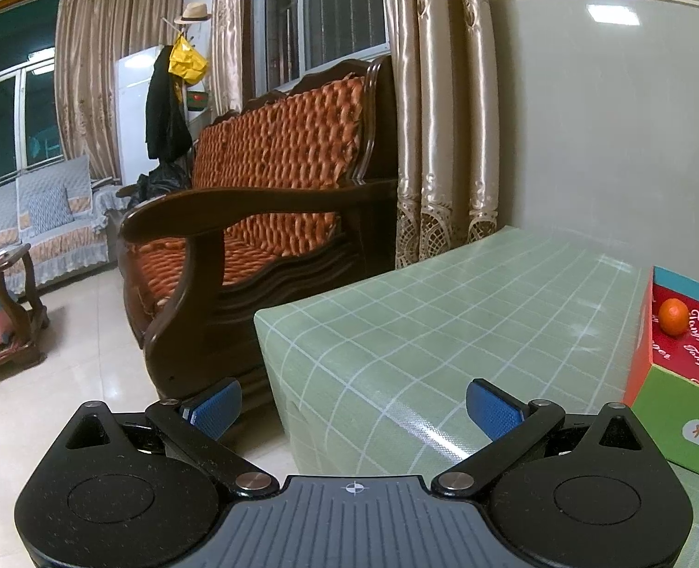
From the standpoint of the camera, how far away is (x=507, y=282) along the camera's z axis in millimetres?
375

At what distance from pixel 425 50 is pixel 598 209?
0.442m

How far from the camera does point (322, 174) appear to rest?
0.831 m

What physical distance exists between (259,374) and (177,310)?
0.210 meters

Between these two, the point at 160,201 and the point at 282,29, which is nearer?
the point at 160,201

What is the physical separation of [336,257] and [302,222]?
0.179 meters

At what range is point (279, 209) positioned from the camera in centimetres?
59.4

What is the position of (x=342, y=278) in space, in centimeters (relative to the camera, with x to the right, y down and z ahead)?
(-1.6, -1.2, 76.6)

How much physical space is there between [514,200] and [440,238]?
193 millimetres

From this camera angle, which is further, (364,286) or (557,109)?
(557,109)

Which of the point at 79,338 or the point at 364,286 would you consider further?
the point at 79,338

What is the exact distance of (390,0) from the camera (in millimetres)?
575

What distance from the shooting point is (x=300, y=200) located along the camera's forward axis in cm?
61.5

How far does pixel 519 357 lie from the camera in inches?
9.49

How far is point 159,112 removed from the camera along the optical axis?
169.8 cm

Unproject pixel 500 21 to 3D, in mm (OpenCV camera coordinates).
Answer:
(320, -570, 530)

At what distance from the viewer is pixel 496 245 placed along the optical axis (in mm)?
501

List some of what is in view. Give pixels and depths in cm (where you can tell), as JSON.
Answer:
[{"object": "box", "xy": [683, 420]}, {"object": "green checked table", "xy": [448, 312], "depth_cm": 31.4}]
